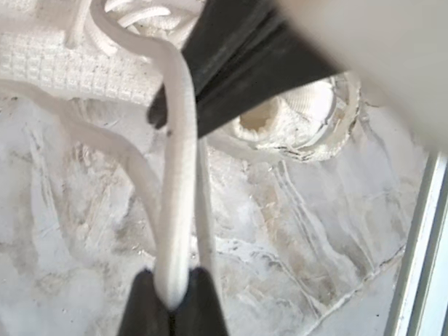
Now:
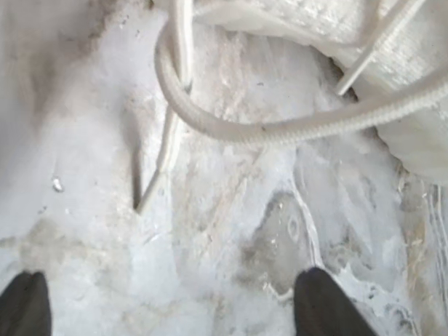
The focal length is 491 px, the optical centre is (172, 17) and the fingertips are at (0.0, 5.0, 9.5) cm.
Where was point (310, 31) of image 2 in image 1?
[96, 95]
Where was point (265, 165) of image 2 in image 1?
[121, 174]
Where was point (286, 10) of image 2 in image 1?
[74, 88]
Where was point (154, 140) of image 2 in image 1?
[35, 175]
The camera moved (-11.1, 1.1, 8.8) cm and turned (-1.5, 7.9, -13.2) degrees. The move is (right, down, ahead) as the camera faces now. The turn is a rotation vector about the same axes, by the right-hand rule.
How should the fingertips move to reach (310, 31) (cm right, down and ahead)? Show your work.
In image 1: (96, 95)
Lens distortion: small
Corrected for the turn = (96, 95) rotated by (1.5, -7.9, 13.2) degrees = (11, 56)
Shift in x = 11 - 310 = -299 px
Pixels from centre = 11 - 172 = -161 px
Depth = (focal length * move right - pixels from centre * move ahead) / shift = (491 * (-11.1) - (-161) * 8.8) / (-299) = (-5450.1 - (-1416.8)) / (-299) = -4033.3 / (-299) = 13.5 cm
Right of the camera = (x - centre x) * depth / focal length = (310 - 172) * 13.5 / 491 = 3.8 cm
Down from the camera = (y - centre y) * depth / focal length = (31 - 17) * 13.5 / 491 = 0.4 cm
Offset = (right, down, depth) - fingertips = (3.8, 0.4, 13.5) - (0.0, 5.0, 9.5) = (3.8, -4.6, 4.0) cm
Between the fingers? no
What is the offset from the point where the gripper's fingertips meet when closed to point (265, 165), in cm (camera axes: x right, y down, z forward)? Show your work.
In image 1: (121, 174)
Lens distortion: small
Corrected for the turn = (121, 174) rotated by (1.5, -7.9, 13.2) degrees = (18, 140)
Shift in x = 18 - 265 = -247 px
Pixels from centre = 18 - 172 = -154 px
Depth = (focal length * move right - pixels from centre * move ahead) / shift = (491 * (-11.1) - (-154) * 8.8) / (-247) = (-5450.1 - (-1355.2)) / (-247) = -4094.9 / (-247) = 16.6 cm
Right of the camera ≈ 3.1 cm
Down from the camera ≈ 4.7 cm
Offset = (right, down, depth) - fingertips = (3.1, 4.7, 16.6) - (0.0, 5.0, 9.5) = (3.1, -0.3, 7.1) cm
Between the fingers? no
